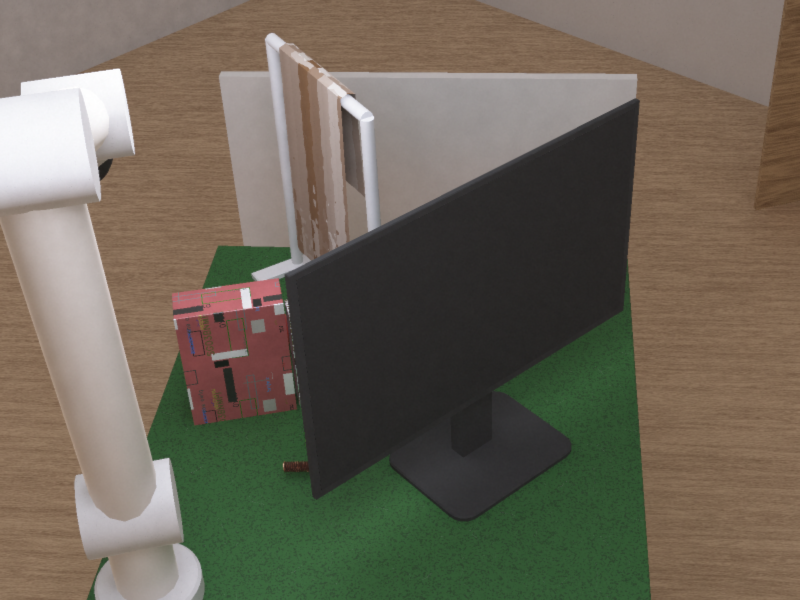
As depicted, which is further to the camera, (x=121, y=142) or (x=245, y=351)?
(x=245, y=351)

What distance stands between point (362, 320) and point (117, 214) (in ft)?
7.952

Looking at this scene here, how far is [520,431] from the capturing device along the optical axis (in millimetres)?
1802

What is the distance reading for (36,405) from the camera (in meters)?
3.089

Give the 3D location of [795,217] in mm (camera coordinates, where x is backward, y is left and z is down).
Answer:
(-3576, -1118, -233)

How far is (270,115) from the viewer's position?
89.69 inches

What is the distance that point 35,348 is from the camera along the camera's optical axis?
10.711 ft

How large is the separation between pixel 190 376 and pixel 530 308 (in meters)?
0.495

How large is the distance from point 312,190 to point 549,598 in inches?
28.22

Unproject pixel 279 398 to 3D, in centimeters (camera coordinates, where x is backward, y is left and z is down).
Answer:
(-185.5, 17.7, 14.4)

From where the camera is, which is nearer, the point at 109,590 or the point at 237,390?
the point at 109,590

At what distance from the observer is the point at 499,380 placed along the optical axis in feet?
5.637

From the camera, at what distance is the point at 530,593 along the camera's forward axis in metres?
1.584

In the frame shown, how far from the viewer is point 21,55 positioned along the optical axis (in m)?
4.296

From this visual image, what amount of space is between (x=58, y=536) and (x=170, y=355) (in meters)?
0.621

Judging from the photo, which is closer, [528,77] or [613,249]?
[613,249]

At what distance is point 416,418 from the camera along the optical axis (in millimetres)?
1633

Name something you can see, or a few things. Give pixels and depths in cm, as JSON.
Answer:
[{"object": "box", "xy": [234, 351], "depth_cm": 178.8}]
